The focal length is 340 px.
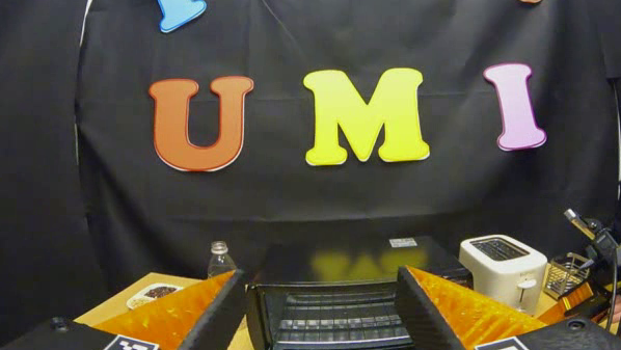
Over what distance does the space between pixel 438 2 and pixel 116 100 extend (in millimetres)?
1037

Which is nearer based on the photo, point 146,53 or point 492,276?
point 492,276

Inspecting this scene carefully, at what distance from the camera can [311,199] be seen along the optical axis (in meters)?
0.861

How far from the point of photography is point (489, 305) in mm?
101

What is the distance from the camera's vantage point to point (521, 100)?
2.568 ft

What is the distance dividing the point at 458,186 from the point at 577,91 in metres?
0.514

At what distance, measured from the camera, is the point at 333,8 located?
2.780 ft

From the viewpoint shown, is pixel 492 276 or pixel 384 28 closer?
pixel 492 276

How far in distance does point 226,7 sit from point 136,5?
1.081ft

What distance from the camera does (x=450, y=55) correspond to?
83.2 centimetres

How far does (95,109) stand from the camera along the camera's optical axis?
83.3cm

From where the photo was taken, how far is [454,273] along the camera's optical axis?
41.8 centimetres

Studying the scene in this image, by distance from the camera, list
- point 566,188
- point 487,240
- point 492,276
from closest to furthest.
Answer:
point 492,276 → point 487,240 → point 566,188

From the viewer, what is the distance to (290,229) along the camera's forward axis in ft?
2.827

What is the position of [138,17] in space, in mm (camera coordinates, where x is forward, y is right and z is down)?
(847, -566, -549)

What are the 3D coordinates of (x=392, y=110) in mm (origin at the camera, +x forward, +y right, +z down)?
(852, 219, -193)

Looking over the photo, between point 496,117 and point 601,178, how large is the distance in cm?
42.6

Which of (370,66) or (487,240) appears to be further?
(370,66)

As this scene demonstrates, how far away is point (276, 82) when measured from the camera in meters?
0.866

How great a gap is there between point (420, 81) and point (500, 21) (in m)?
0.364

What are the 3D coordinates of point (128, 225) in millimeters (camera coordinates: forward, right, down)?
(881, -544, 190)

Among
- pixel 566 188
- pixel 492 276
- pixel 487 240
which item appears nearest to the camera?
pixel 492 276

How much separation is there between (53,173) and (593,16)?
1745mm
